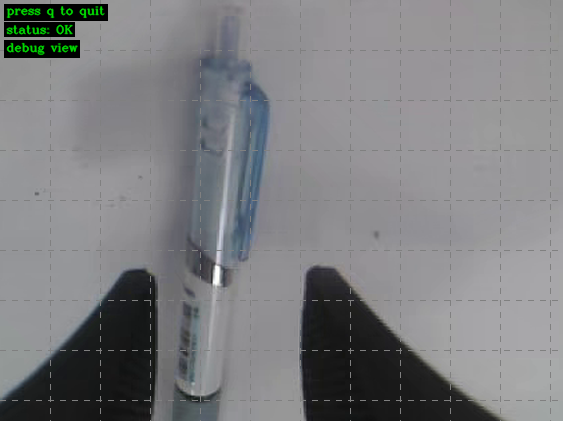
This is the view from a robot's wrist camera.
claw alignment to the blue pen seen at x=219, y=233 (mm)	left: 2, up: 1
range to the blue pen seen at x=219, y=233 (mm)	147
